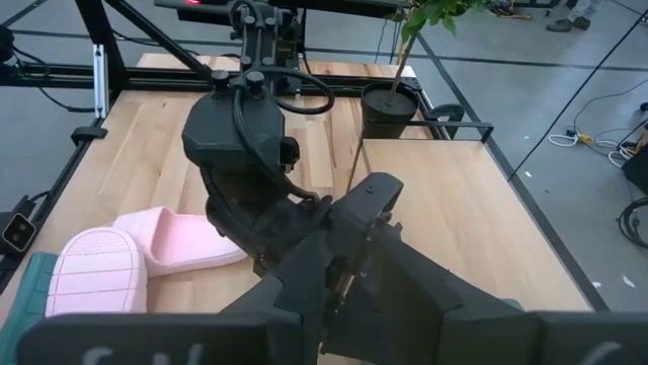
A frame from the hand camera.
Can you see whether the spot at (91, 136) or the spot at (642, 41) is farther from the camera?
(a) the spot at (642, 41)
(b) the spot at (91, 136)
(a) the spot at (642, 41)

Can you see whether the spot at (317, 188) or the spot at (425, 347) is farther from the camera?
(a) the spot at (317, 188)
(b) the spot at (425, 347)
(a) the spot at (317, 188)

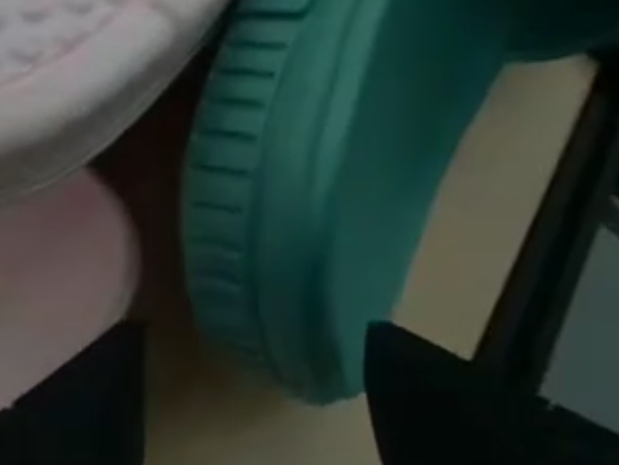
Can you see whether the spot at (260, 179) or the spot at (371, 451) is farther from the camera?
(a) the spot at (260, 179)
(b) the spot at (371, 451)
(b) the spot at (371, 451)

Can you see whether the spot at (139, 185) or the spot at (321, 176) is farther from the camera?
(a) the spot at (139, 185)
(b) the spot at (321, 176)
(a) the spot at (139, 185)

